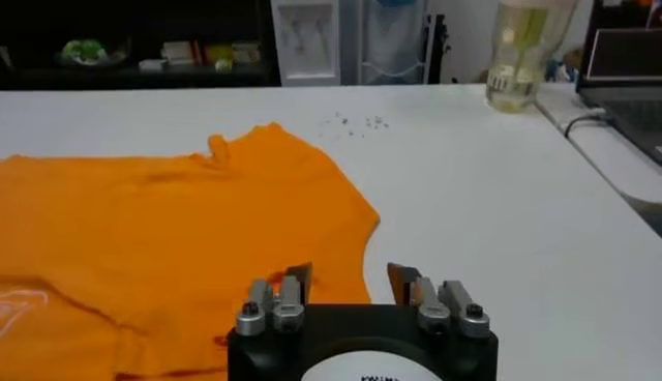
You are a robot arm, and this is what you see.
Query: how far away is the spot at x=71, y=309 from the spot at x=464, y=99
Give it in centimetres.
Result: I'd say 64.8 cm.
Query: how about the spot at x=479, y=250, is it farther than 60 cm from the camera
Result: no
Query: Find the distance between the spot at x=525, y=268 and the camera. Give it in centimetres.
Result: Estimated at 33.7 cm.
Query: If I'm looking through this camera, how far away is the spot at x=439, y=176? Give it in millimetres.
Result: Maybe 461 mm.
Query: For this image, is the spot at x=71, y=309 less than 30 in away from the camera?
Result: yes
